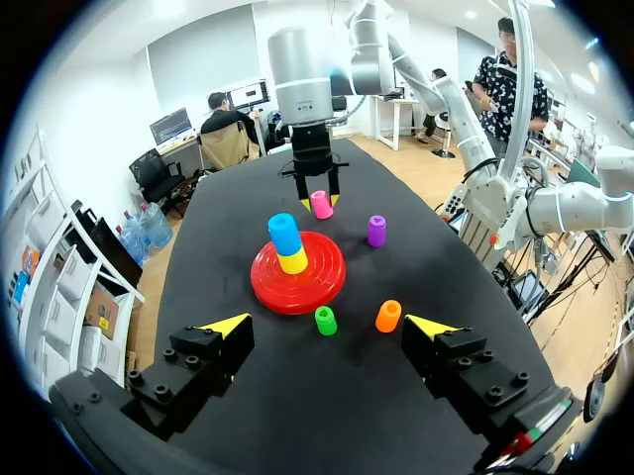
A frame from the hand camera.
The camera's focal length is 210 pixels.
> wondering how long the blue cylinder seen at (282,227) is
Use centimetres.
6.6 cm or so.
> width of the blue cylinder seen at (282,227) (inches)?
About 1.6 in, judging by the image.
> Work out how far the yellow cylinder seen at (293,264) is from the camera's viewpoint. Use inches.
Somewhere near 13.2 in.
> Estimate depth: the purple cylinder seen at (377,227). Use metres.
It's 0.374 m away.
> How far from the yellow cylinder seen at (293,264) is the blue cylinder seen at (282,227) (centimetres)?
Best guess: 7.6 cm.
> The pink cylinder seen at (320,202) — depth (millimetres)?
Depth: 452 mm.
